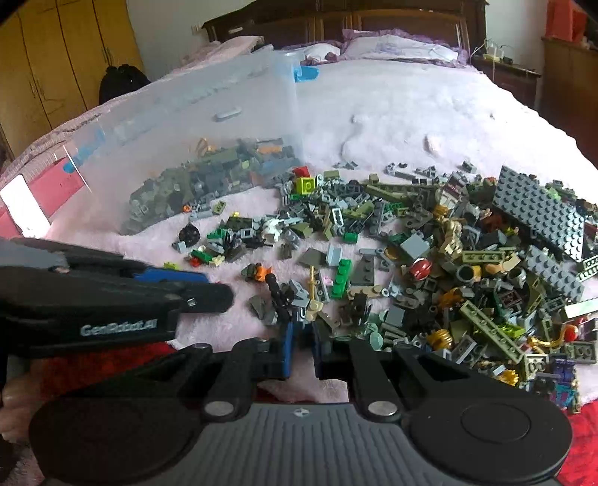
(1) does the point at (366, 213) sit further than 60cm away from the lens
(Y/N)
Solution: N.
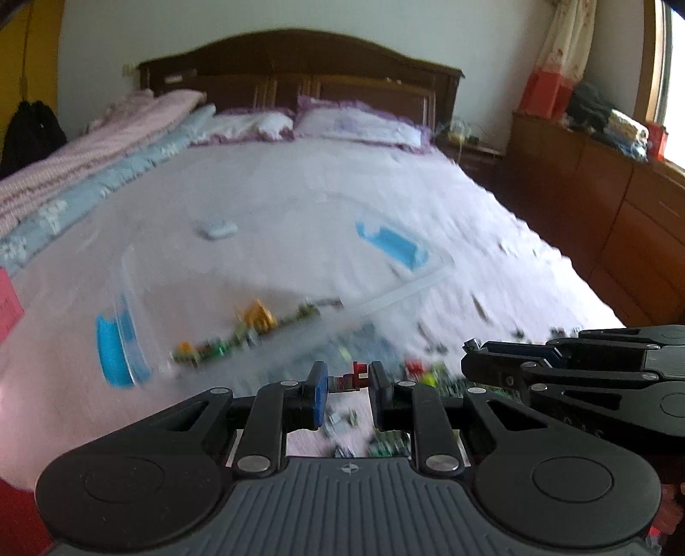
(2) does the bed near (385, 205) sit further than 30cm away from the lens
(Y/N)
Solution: Y.
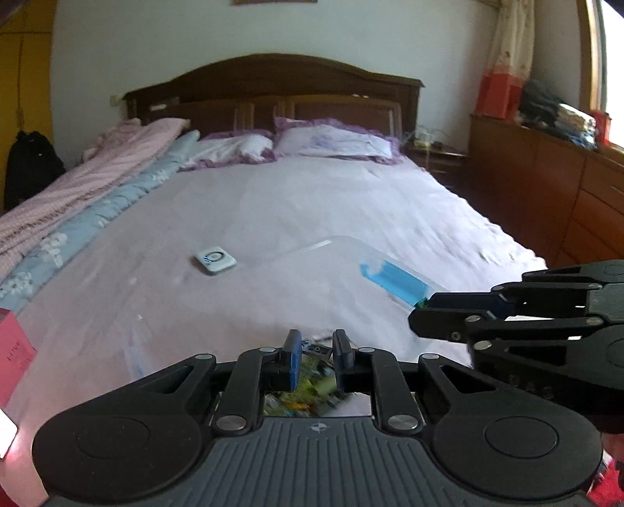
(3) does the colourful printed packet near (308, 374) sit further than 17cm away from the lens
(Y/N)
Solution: Y.
